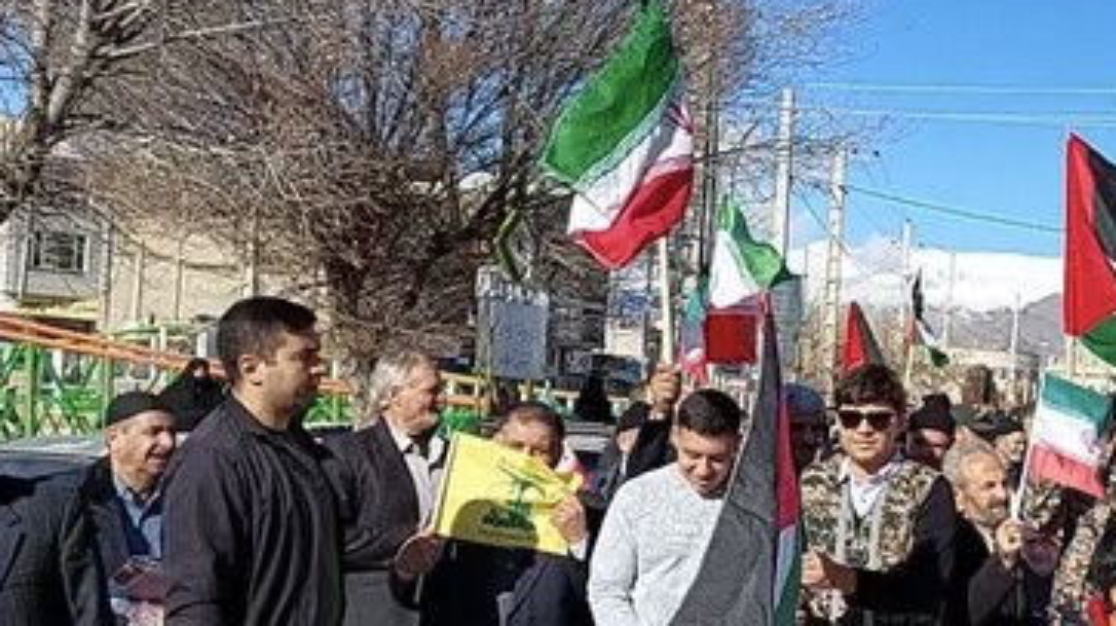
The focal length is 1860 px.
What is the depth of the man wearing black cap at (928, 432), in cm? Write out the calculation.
Edge pixels: (939, 394), (929, 467)
Actual size ≈ 28.8 cm
Size in the image = √((939 − 929)² + (467 − 394)²) = 74 px
Depth = focal length × actual size ÷ size in the image = 1860 × 28.8 ÷ 74 = 723.9 cm
